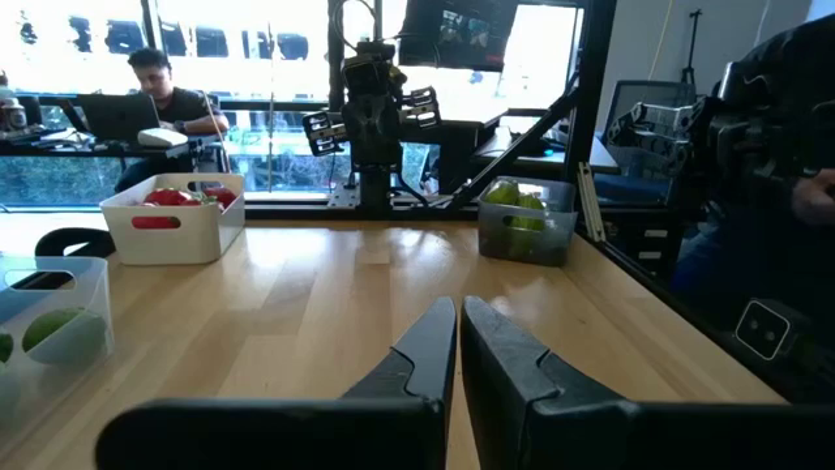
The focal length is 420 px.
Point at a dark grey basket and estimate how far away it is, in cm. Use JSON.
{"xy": [523, 246], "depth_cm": 60.3}
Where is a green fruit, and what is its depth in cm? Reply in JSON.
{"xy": [47, 324], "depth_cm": 33.7}
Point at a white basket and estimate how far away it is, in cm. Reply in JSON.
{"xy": [196, 243], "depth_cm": 55.7}
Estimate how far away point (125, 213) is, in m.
0.53
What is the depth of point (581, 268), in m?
0.61
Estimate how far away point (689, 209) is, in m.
0.83
